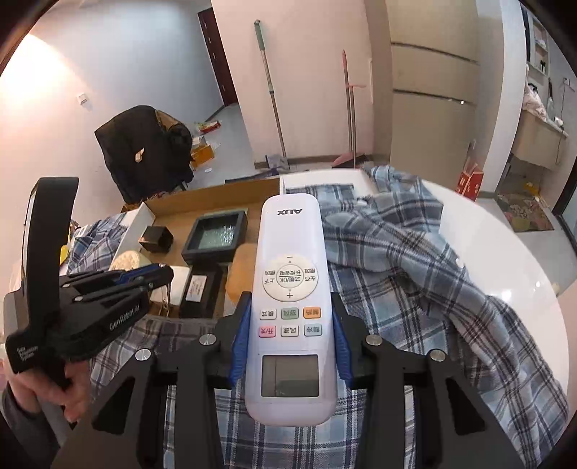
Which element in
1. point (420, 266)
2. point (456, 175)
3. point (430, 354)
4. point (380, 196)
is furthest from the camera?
point (456, 175)

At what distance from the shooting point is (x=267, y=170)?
66.81 inches

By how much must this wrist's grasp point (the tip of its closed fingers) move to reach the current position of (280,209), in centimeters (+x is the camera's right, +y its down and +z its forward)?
(-0.6, -5.7, 1.5)

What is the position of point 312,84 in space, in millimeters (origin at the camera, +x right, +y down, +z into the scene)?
(161, -1010, 1166)

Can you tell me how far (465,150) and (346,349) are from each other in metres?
1.424

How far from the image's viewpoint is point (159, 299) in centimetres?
21.2

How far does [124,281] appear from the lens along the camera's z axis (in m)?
0.159

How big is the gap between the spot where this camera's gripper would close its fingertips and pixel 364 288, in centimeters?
11.4

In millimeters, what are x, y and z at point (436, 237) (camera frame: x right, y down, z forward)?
(155, -3, 193)

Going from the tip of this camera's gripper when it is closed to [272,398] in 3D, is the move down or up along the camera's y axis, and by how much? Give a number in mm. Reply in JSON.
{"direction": "down", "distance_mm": 31}

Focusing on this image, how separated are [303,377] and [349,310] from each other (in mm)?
130

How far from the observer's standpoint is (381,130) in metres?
1.155

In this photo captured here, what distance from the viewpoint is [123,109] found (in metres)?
1.434

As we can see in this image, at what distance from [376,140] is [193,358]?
1.561 metres

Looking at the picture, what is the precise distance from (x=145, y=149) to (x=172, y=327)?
1337 millimetres

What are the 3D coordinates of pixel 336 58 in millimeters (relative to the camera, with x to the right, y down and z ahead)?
(305, -1133, 1005)

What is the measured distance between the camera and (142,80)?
157.1 centimetres

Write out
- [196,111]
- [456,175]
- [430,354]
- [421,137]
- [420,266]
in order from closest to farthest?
[430,354], [420,266], [421,137], [456,175], [196,111]

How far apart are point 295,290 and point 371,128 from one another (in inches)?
62.74

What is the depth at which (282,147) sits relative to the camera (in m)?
1.521

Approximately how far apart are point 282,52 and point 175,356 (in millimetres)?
1546

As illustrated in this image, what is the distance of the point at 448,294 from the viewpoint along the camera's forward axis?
153mm

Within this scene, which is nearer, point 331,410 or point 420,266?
point 331,410

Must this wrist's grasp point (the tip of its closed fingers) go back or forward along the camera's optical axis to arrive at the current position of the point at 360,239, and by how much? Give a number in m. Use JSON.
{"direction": "forward", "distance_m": 0.083}

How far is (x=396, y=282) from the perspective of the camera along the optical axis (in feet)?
0.670

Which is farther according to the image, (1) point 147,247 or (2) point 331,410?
(1) point 147,247

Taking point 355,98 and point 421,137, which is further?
point 355,98
